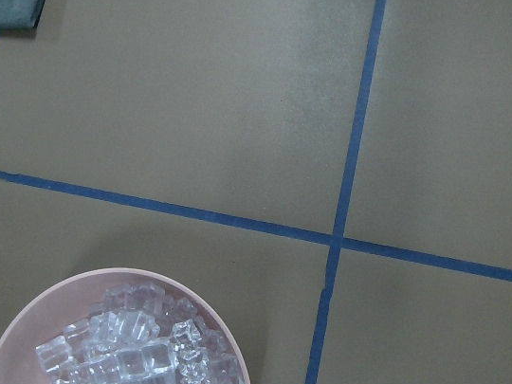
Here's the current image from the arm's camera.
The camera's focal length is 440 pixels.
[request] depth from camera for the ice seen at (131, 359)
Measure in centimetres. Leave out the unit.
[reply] 35.0
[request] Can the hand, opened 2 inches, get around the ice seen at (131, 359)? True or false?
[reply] true
